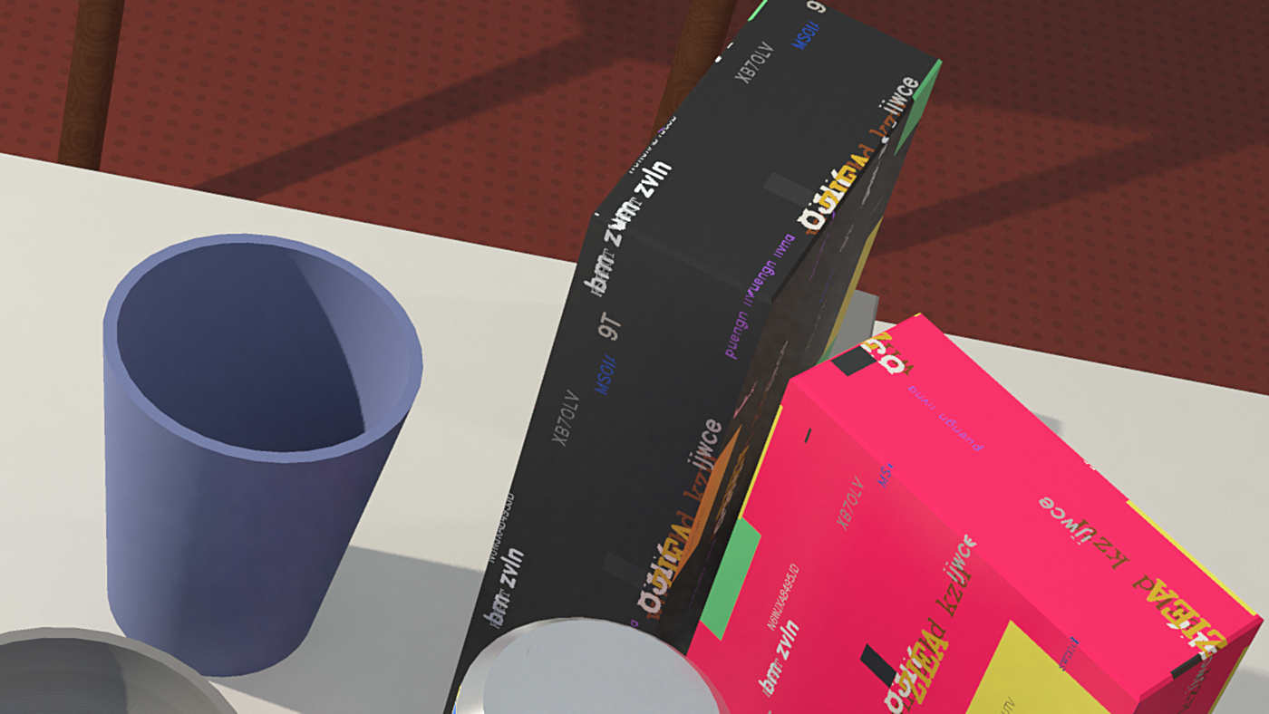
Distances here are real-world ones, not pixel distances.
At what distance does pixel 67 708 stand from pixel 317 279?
11.1 cm

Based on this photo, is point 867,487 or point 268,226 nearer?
point 867,487

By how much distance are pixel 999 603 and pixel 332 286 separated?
20.9 cm

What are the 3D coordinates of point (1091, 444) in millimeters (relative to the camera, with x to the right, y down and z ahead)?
(125, 24, 864)

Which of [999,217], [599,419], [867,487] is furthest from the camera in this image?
[999,217]

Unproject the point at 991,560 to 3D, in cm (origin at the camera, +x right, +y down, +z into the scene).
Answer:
(6.5, 3.7, 57.5)

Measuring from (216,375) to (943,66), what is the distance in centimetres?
181.7

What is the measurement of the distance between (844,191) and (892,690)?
0.336 feet

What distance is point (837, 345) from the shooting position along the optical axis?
2.695 feet

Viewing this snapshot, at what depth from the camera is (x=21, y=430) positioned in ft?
2.555

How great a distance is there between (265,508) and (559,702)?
129 mm

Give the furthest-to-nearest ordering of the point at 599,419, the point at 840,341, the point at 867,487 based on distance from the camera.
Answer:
the point at 840,341 > the point at 599,419 > the point at 867,487

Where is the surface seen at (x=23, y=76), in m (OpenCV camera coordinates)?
(-0.434, -0.199, 2.252)

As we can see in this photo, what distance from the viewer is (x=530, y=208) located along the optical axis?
2.276 metres

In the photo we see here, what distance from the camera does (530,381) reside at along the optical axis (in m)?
0.832

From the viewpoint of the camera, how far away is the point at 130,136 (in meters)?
2.233

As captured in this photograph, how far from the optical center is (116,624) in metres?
0.743

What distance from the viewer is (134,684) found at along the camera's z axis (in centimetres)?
70.5

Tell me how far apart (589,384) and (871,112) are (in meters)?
0.083

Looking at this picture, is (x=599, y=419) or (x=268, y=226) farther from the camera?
(x=268, y=226)

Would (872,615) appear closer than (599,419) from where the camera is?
Yes

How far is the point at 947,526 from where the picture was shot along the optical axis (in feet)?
1.902

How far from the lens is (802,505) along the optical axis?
60.8 cm
